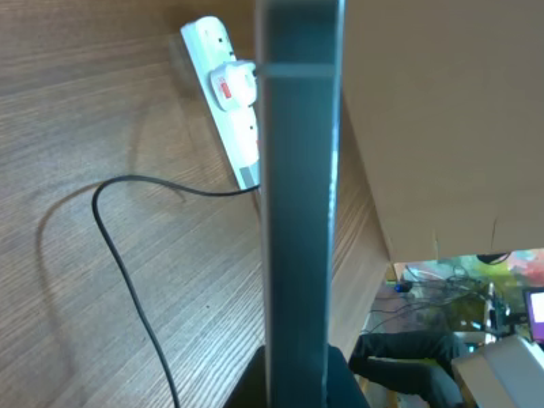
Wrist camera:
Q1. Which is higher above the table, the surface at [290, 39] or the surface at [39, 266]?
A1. The surface at [290, 39] is higher.

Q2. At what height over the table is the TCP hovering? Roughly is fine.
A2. The tips are 28 centimeters up.

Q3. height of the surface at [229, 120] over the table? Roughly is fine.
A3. It's 2 centimeters up.

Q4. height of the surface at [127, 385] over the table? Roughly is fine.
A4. It's 0 centimeters up.

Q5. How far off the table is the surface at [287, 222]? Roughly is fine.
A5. Its height is 31 centimeters.

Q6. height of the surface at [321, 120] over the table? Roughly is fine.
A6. Its height is 31 centimeters.

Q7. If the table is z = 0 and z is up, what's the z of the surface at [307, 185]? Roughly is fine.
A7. Its height is 31 centimeters.

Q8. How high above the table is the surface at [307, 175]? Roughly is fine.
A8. Its height is 31 centimeters.

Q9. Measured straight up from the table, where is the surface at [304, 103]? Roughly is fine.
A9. Its height is 31 centimeters.

